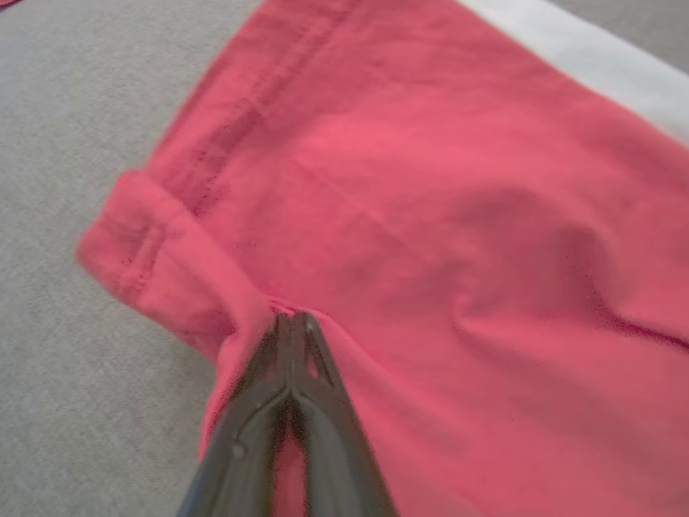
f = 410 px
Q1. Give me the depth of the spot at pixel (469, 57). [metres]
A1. around 0.121 metres

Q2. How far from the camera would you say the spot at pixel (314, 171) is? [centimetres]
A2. around 11.5 centimetres

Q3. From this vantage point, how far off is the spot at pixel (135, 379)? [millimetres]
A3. around 140 millimetres

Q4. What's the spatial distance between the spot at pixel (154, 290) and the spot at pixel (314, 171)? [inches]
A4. around 2.1 inches

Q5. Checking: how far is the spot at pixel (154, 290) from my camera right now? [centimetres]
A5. around 10.4 centimetres

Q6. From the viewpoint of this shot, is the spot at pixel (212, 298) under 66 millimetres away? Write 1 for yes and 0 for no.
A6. 0

